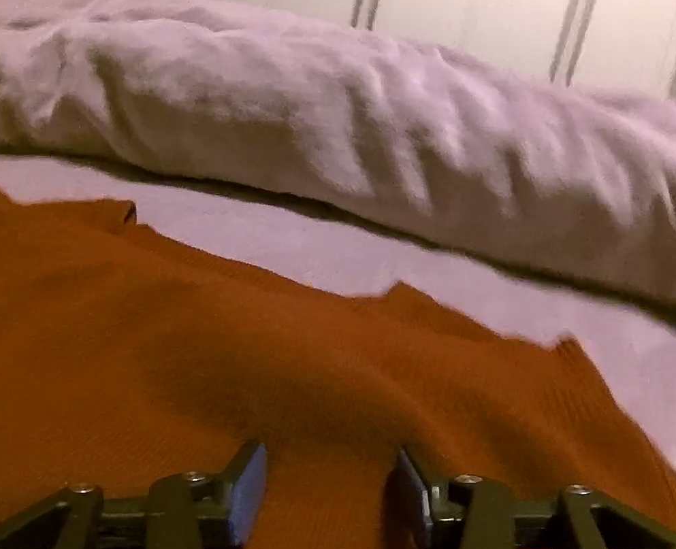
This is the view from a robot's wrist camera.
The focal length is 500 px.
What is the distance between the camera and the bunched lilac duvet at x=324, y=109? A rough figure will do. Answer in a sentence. Seen from the camera, the bunched lilac duvet at x=324, y=109 lies at a depth of 0.36 m.
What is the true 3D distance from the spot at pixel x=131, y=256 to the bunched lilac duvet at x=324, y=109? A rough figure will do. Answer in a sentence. As the crow flies, the spot at pixel x=131, y=256 to the bunched lilac duvet at x=324, y=109 is 0.18 m.
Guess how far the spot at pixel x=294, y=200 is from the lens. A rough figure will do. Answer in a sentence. The spot at pixel x=294, y=200 has a depth from the camera of 0.39 m.
